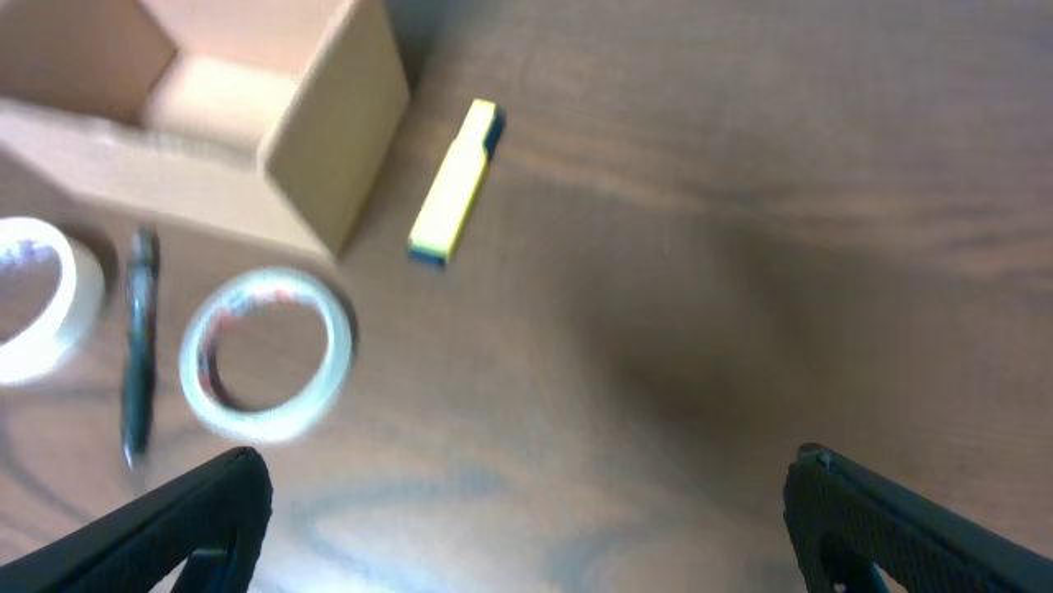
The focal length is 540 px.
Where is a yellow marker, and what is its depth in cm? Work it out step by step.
Position in the image: (448, 203)
Opposite edges: (438, 173), (476, 189)
Span in the image = √((476 − 438)² + (189 − 173)²) = 41 px
Physical span ≈ 2.6 cm
Depth = focal length × physical span / span in the image = 540 × 2.6 / 41 = 34.2 cm
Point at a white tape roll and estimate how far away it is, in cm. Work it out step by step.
Position in the image: (272, 285)
Opposite edges: (201, 420), (330, 291)
Span in the image = √((330 − 201)² + (420 − 291)²) = 182 px
Physical span ≈ 10.0 cm
Depth = focal length × physical span / span in the image = 540 × 10.0 / 182 = 29.7 cm
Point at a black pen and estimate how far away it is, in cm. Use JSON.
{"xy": [143, 261], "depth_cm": 33.3}
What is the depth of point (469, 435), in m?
0.289
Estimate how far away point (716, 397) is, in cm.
29.1
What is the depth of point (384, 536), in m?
0.272
